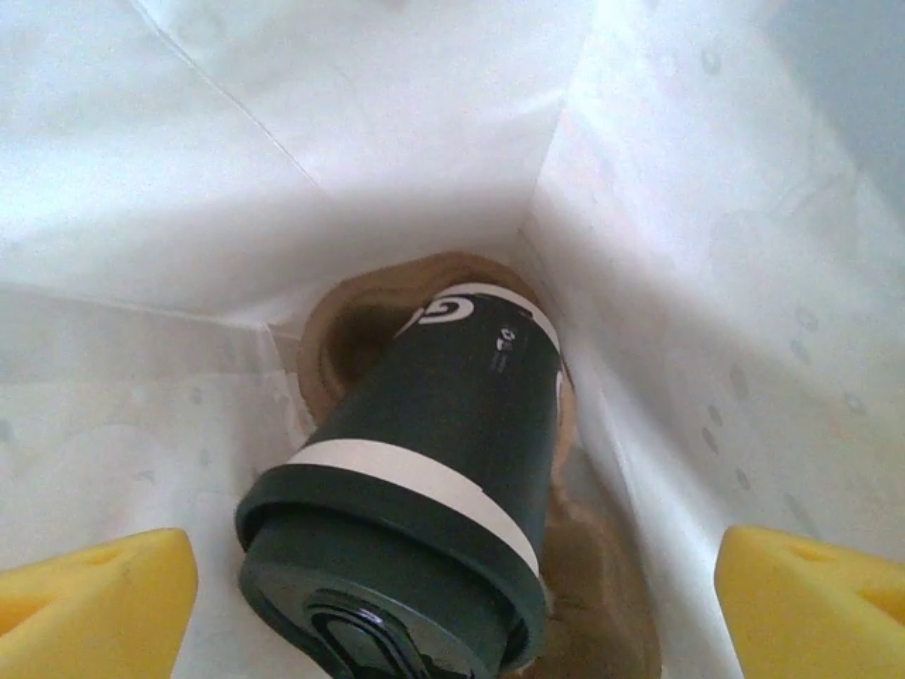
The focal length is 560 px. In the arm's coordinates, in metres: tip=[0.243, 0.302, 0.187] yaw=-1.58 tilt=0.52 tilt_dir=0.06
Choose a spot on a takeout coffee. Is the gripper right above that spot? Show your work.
Takeout coffee: at (426, 468)
Where the gripper would land: (460, 514)
Error right in the picture: about -0.008 m
Error up in the picture: about 0.009 m
Picture right, in the arm's axes = (cos(yaw), sin(yaw)) = (cos(-1.58), sin(-1.58)) = (-0.009, -1.000)
Picture up, in the arm's axes = (-sin(yaw), cos(yaw)) = (1.000, -0.009)
Move = error right * picture right + error up * picture up = -0.008 * (-0.009, -1.000) + 0.009 * (1.000, -0.009) = (0.009, 0.008) m
New position = tip + move = (0.243, 0.302) + (0.009, 0.008) = (0.252, 0.310) m
Distance to move = sqrt(0.009^2 + 0.008^2) = 0.012 m
Lined up (within 0.02 m)? 0.012 < 0.02, so yes
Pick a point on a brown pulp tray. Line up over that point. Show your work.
Brown pulp tray: at (608, 610)
Where the gripper would land: (460, 514)
Error right in the picture: about 0.061 m
Error up in the picture: about -0.067 m
Picture right, in the arm's axes = (cos(yaw), sin(yaw)) = (cos(-1.58), sin(-1.58)) = (-0.009, -1.000)
Picture up, in the arm's axes = (-sin(yaw), cos(yaw)) = (1.000, -0.009)
Move = error right * picture right + error up * picture up = 0.061 * (-0.009, -1.000) + (-0.067) * (1.000, -0.009) = (-0.068, -0.060) m
New position = tip + move = (0.243, 0.302) + (-0.068, -0.060) = (0.175, 0.242) m
Distance to move = sqrt((-0.068)^2 + (-0.060)^2) = 0.091 m
Lined up already (within 0.02 m)? 0.091 >= 0.02, so no
